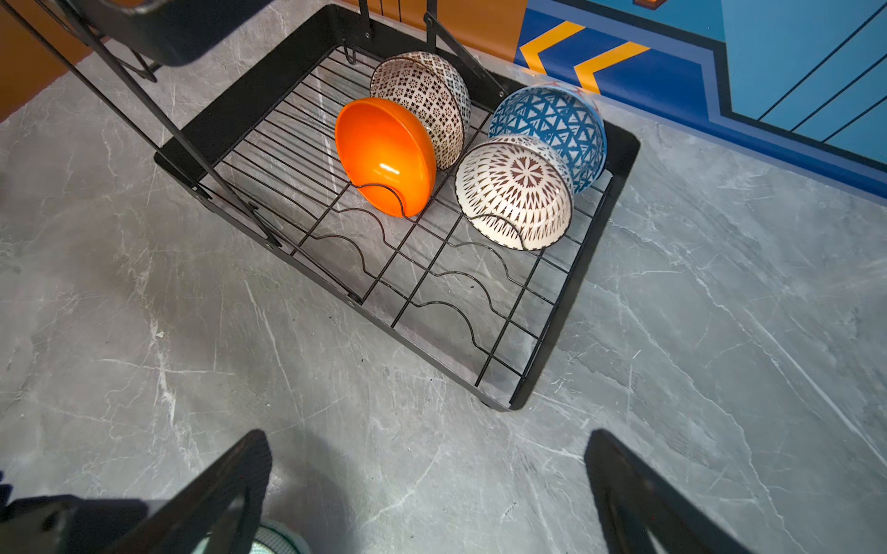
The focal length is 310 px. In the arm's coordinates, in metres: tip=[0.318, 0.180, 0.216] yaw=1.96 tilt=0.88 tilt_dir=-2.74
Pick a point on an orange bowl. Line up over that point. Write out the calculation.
Orange bowl: pixel (383, 141)
Going straight down, the gripper lands at: (434, 423)
Error right in the image ≈ -0.049 m
Error up in the image ≈ 0.248 m
Image right, in the arm's axes = (cos(yaw), sin(yaw)) = (cos(1.96), sin(1.96)) = (-0.379, 0.925)
Image up, in the arm's axes = (-sin(yaw), cos(yaw)) = (-0.925, -0.379)
Move = error right × image right + error up × image up = -0.049 × (-0.379, 0.925) + 0.248 × (-0.925, -0.379) = (-0.211, -0.139) m
Target = tip + move = (0.318, 0.180) + (-0.211, -0.139) = (0.107, 0.041) m
Distance to move = √((-0.211)² + (-0.139)²) = 0.253 m
Lined up before the move (within 0.02 m)? 0.253 ≥ 0.02, so no
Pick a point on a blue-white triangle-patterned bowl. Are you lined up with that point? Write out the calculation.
Blue-white triangle-patterned bowl: pixel (546, 112)
Going straight down, the gripper lands at: (434, 423)
Error right in the image ≈ 0.122 m
Error up in the image ≈ 0.281 m
Image right, in the arm's axes = (cos(yaw), sin(yaw)) = (cos(1.96), sin(1.96)) = (-0.379, 0.925)
Image up, in the arm's axes = (-sin(yaw), cos(yaw)) = (-0.925, -0.379)
Move = error right × image right + error up × image up = 0.122 × (-0.379, 0.925) + 0.281 × (-0.925, -0.379) = (-0.306, 0.006) m
Target = tip + move = (0.318, 0.180) + (-0.306, 0.006) = (0.012, 0.186) m
Distance to move = √((-0.306)² + 0.006²) = 0.306 m
Lined up (within 0.02 m)? 0.306 ≥ 0.02, so no
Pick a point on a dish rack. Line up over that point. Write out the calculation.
Dish rack: pixel (469, 301)
Going straight down, the gripper lands at: (434, 423)
Error right in the image ≈ 0.037 m
Error up in the image ≈ 0.107 m
Image right, in the arm's axes = (cos(yaw), sin(yaw)) = (cos(1.96), sin(1.96)) = (-0.379, 0.925)
Image up, in the arm's axes = (-sin(yaw), cos(yaw)) = (-0.925, -0.379)
Move = error right × image right + error up × image up = 0.037 × (-0.379, 0.925) + 0.107 × (-0.925, -0.379) = (-0.113, -0.006) m
Target = tip + move = (0.318, 0.180) + (-0.113, -0.006) = (0.205, 0.174) m
Distance to move = √((-0.113)² + (-0.006)²) = 0.113 m
Lined up before the move (within 0.02 m)? 0.113 ≥ 0.02, so no
